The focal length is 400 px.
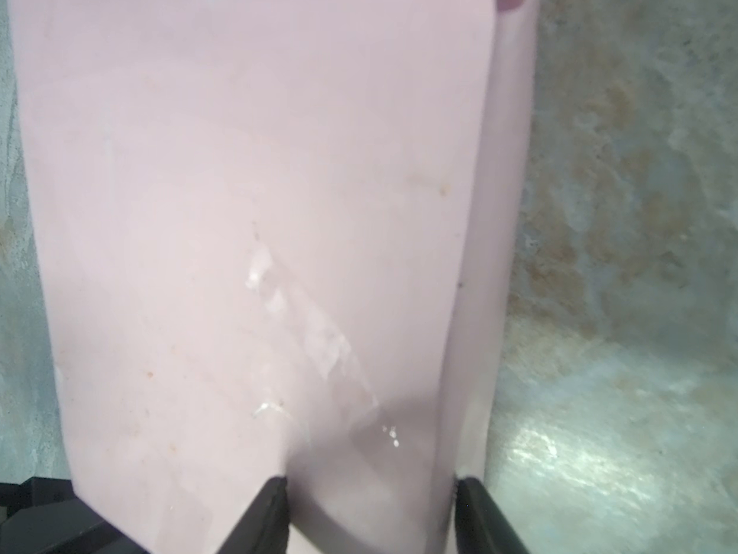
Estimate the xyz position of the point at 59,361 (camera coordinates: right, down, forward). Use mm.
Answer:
(-102, 26, 133)

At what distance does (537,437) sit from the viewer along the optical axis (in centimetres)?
13.8

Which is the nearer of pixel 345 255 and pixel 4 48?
pixel 345 255

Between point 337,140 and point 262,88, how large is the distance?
0.059ft

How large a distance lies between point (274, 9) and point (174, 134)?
1.30 inches

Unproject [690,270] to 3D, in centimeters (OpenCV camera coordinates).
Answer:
(8.8, -0.2, 10.8)

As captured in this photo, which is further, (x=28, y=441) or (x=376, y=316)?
(x=28, y=441)

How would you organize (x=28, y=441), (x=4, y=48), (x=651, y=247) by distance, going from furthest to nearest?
(x=28, y=441), (x=4, y=48), (x=651, y=247)

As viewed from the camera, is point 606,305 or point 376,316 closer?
point 376,316

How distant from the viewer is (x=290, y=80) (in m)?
0.068

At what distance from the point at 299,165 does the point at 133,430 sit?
9.6 cm

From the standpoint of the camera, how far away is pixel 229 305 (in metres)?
0.086

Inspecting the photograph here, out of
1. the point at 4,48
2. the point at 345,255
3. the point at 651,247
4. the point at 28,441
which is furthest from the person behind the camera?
the point at 28,441

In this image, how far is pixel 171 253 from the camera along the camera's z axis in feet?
0.303

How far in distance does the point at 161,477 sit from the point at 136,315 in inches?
1.82

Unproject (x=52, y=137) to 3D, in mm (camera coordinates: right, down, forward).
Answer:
(-85, -35, 108)

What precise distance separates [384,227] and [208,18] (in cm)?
5.1

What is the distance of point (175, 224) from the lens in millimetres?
89

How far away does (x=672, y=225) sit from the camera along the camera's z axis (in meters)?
0.108

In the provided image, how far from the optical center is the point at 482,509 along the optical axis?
0.261ft

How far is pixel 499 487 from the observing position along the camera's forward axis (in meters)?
0.148

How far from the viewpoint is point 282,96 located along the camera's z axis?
0.228ft

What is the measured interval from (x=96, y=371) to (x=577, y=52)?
6.55 inches
